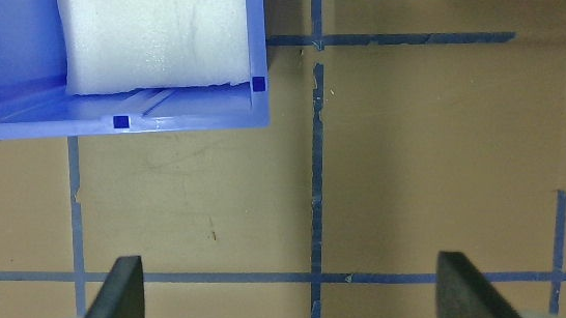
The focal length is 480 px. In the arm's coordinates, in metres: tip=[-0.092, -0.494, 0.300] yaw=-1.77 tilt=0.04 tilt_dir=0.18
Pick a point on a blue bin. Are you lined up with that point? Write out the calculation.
Blue bin: at (9, 0)
Spot straight below the gripper: (268, 127)
Gap right in the picture ≈ -0.190 m
Gap up in the picture ≈ 0.114 m
Picture right, in the arm's axes = (cos(yaw), sin(yaw)) = (cos(-1.77), sin(-1.77)) = (-0.198, -0.980)
Picture up, in the arm's axes = (-sin(yaw), cos(yaw)) = (0.980, -0.198)
Move = gap right × picture right + gap up × picture up = -0.190 × (-0.198, -0.980) + 0.114 × (0.980, -0.198) = (0.149, 0.164) m
Goal = tip + move = (-0.092, -0.494) + (0.149, 0.164) = (0.057, -0.330) m
Distance to move = √(0.149² + 0.164²) = 0.222 m
Lined up (within 0.02 m)? 0.222 ≥ 0.02, so no
